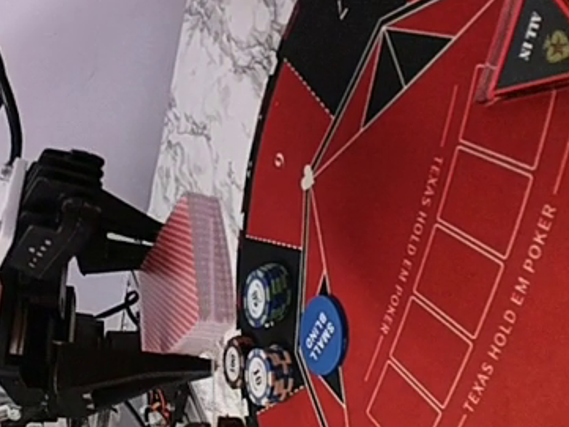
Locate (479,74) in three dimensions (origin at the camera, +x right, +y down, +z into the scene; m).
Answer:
(0.088, -0.059, 0.226)

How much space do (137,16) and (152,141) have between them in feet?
0.580

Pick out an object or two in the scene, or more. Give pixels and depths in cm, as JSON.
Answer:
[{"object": "blue small-blind disc", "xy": [320, 334], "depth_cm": 32.1}, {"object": "triangular all-in marker", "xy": [544, 38], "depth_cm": 18.9}, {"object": "deck", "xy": [189, 273], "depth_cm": 22.5}]

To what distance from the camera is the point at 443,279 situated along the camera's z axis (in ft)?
0.793

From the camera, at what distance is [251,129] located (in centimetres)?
44.6

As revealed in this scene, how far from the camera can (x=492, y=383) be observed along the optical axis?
0.687 feet

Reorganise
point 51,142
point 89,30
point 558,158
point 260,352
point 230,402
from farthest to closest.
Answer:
1. point 51,142
2. point 89,30
3. point 230,402
4. point 260,352
5. point 558,158

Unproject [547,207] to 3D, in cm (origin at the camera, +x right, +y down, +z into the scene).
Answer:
(10.1, -0.1, 19.4)

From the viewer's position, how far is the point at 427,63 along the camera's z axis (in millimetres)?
257

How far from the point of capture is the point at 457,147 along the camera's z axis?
238 millimetres

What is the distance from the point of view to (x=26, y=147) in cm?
67.3

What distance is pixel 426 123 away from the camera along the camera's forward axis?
258mm

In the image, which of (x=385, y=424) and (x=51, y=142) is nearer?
(x=385, y=424)

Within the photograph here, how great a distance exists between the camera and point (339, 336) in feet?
0.996

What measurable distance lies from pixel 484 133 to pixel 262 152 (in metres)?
0.222

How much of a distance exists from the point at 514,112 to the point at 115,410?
0.818m

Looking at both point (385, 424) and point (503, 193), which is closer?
point (503, 193)

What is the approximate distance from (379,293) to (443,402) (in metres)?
0.071
